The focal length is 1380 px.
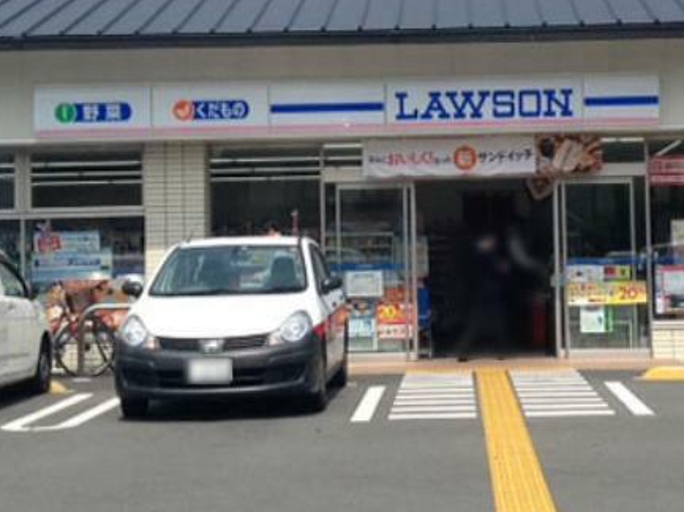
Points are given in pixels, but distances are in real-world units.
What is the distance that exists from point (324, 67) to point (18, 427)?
6832mm

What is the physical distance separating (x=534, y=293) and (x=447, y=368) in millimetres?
2244

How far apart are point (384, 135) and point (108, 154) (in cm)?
367

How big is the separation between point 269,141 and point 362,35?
190cm

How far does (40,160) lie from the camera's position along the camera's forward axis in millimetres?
18251

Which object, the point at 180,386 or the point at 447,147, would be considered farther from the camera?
the point at 447,147

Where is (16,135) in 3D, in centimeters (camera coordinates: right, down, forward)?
(-412, -154, 1778)

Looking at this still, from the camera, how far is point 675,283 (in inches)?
692

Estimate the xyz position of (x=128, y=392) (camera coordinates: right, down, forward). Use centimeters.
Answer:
(-186, 119, 1233)

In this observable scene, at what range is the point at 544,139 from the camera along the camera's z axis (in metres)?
17.3

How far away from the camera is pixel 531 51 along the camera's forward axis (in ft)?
56.5

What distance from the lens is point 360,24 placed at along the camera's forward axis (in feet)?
56.7

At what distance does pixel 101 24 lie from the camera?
17.8m

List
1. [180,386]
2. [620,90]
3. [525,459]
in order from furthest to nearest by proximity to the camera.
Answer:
[620,90], [180,386], [525,459]

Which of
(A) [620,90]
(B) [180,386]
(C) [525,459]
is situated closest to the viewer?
(C) [525,459]

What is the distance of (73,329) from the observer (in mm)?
17163

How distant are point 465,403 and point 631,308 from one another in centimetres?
501

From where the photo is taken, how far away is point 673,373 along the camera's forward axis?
15.2 m

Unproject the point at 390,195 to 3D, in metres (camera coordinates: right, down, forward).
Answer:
(0.63, -0.79, 17.90)

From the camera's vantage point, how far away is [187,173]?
17.9 metres

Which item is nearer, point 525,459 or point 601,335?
point 525,459

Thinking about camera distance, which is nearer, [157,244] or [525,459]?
[525,459]

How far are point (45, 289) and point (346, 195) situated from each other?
410 centimetres
